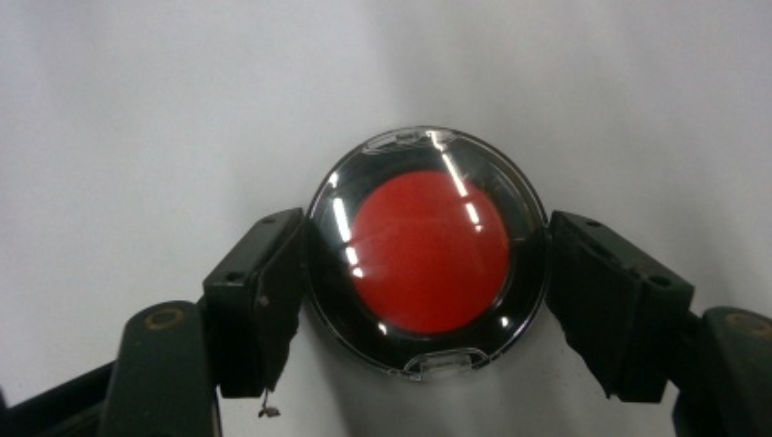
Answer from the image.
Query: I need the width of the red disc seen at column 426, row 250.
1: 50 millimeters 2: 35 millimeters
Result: 2
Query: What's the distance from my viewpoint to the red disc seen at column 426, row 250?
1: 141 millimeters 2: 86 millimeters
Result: 2
